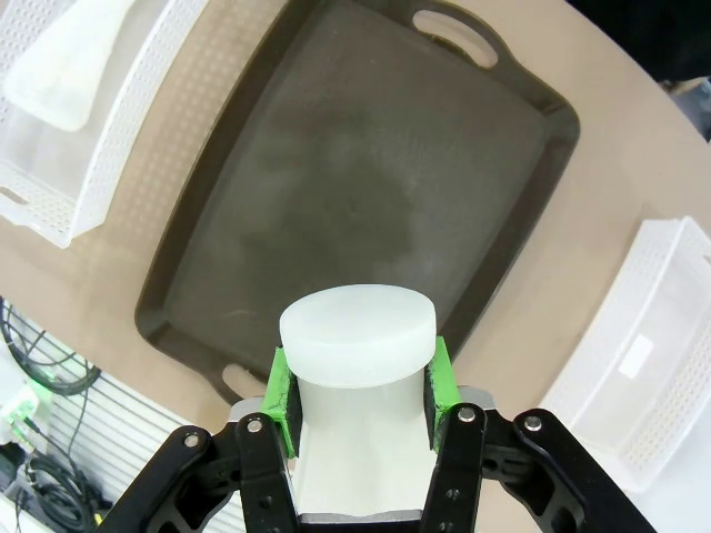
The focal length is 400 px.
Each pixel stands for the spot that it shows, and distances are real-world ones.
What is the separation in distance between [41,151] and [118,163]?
122mm

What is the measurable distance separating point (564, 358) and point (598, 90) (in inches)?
11.54

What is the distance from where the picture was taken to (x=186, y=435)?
0.318 ft

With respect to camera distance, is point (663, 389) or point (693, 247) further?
point (663, 389)

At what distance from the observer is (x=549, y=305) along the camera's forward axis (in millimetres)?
386

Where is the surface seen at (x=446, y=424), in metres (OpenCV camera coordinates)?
(0.024, 0.039, 0.100)

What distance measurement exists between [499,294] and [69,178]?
45.3 centimetres

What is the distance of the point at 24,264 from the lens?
1.145 ft

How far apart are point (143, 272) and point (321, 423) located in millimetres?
310

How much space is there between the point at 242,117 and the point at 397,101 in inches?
5.30

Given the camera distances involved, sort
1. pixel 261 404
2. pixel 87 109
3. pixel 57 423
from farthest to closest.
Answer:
pixel 57 423
pixel 87 109
pixel 261 404

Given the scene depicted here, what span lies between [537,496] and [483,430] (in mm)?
25

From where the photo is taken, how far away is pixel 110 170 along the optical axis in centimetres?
30.2

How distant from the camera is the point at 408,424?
0.12m

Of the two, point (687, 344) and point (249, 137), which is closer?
point (249, 137)

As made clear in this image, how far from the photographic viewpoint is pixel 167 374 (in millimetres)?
386

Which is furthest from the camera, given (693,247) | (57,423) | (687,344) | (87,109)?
(57,423)

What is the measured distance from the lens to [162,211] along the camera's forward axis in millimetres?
345

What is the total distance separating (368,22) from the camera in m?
0.31

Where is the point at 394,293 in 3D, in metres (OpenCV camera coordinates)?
(0.014, 0.006, 0.146)

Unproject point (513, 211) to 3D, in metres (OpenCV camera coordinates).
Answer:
(0.147, -0.061, 0.354)

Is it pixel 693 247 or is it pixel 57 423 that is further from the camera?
pixel 57 423

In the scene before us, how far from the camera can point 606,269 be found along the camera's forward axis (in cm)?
37.9
